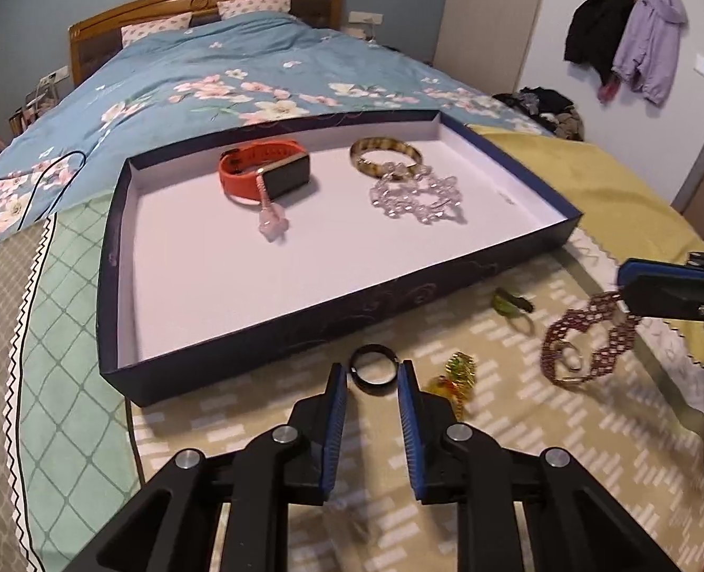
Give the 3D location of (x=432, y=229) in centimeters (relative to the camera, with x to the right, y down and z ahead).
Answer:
(5.2, -3.8, 20.7)

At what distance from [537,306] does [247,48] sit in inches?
61.44

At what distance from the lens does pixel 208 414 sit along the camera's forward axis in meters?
0.12

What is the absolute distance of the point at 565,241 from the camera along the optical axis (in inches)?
8.37

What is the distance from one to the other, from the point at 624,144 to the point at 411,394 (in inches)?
70.63

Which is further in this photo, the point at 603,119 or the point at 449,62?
the point at 449,62

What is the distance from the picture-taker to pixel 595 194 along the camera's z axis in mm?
290

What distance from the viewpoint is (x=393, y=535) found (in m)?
0.09

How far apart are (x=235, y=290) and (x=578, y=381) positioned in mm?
190

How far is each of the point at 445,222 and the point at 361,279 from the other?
81mm

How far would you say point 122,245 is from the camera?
157 mm

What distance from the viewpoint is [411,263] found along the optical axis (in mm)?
184

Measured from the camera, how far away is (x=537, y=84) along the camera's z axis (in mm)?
1421

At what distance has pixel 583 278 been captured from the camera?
193 millimetres

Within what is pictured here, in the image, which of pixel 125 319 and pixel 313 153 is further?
pixel 313 153

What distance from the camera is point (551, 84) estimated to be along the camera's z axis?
4.382ft

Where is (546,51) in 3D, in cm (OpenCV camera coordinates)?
(110.2, -137.8, 125.4)

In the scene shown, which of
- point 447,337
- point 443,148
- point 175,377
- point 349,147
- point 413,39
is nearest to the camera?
point 175,377

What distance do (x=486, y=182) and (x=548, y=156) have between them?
0.17 meters

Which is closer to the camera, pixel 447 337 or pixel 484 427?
pixel 484 427

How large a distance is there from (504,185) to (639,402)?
210 millimetres

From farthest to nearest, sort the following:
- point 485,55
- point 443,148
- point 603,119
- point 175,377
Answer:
point 485,55, point 603,119, point 443,148, point 175,377

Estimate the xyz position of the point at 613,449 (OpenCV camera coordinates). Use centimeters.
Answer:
(13.5, 8.6, 11.1)
